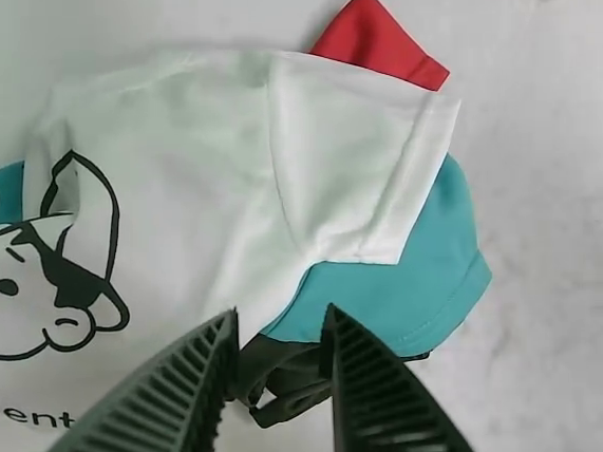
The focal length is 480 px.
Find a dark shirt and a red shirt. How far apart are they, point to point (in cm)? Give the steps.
Dark shirt: at (281, 389), depth ≈ 25.8 cm
Red shirt: at (377, 34), depth ≈ 26.3 cm
Offset in the image plane ≈ 20.0 cm
Depth offset = 26.3 - 25.8 = 0.5 cm
Distance = √(offset in the image plane² + depth offset²) = √(20.0² + 0.5²) = 20.0 cm
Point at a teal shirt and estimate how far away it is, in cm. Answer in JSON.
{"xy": [402, 288], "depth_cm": 21.3}
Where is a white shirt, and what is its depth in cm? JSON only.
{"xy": [191, 173], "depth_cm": 21.1}
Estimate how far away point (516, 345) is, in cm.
26.8
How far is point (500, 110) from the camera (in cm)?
27.2
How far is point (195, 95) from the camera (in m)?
0.237
